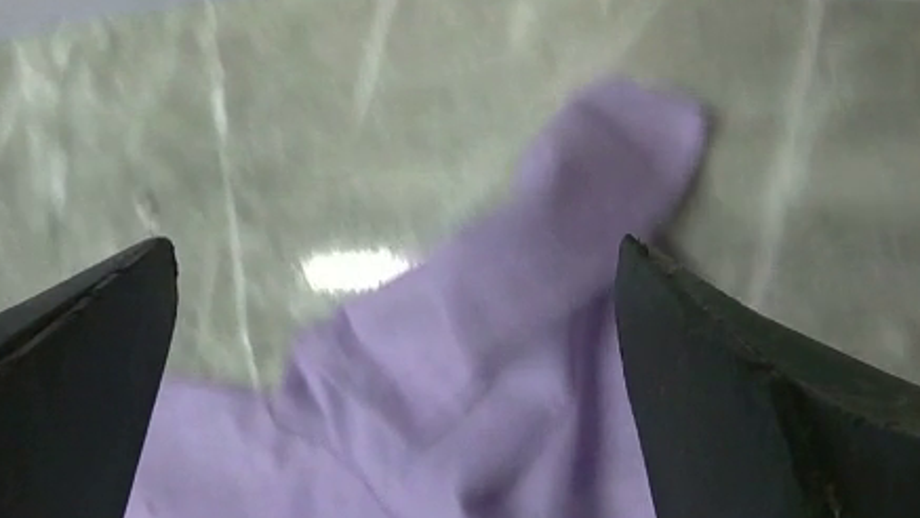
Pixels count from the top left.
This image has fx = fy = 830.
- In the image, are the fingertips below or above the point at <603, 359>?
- above
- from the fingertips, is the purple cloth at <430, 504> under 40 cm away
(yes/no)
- yes
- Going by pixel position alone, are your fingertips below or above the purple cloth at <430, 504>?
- above
